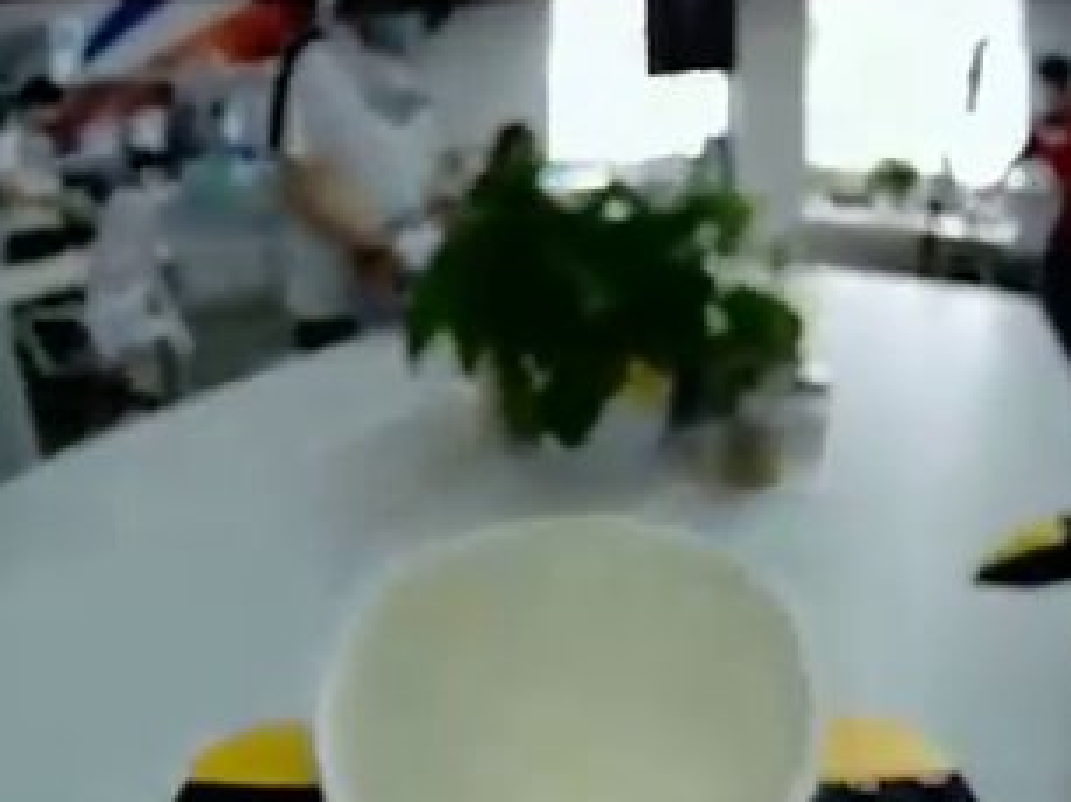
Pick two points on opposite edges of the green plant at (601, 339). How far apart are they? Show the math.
Real size ~ 23.8 cm
Edge pixels: (592, 430), (619, 186)
Size in the image = sqrt((619 - 592)**2 + (430 - 186)**2) = 245 px
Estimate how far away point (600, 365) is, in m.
0.665
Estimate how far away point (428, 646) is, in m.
0.097
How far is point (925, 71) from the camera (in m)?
4.318
